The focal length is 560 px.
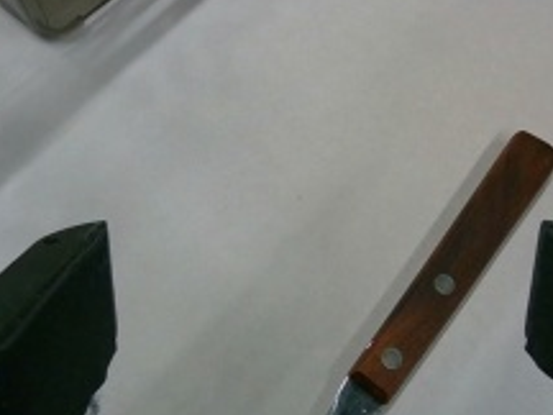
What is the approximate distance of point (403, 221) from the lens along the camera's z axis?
0.177 metres

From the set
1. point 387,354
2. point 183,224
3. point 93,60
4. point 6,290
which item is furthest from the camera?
point 93,60

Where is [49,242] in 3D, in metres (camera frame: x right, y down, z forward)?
(-0.037, 0.006, 0.089)

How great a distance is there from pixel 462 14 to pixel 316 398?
0.150 metres

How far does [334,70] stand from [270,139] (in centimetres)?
3.6

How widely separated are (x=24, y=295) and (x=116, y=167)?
0.113 m

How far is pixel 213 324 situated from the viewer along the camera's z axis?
0.532 feet

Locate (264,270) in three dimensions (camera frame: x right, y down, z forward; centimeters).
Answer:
(-0.4, 1.9, 16.9)

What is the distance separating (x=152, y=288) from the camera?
0.542ft

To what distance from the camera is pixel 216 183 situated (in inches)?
7.04

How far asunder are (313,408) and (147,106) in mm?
111

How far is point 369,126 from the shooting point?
189mm

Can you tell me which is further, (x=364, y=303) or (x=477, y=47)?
(x=477, y=47)

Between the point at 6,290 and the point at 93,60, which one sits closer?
the point at 6,290

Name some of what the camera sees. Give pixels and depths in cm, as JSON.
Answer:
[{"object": "wooden handle", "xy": [451, 272], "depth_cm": 16.2}]

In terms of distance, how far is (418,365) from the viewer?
0.155 meters

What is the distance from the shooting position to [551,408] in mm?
158

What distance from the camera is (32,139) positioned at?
18.1 centimetres
